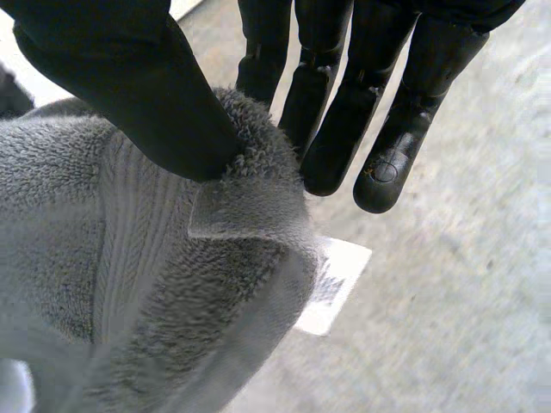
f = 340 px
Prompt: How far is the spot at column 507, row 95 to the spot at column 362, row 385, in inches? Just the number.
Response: 25.1

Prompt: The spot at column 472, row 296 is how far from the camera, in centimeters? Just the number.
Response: 61.4

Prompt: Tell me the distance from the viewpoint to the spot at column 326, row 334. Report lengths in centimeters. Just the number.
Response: 66.2

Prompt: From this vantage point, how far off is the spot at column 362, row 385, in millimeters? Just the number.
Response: 629

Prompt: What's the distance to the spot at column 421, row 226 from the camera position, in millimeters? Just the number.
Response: 662

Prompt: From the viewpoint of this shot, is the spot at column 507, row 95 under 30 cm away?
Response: no

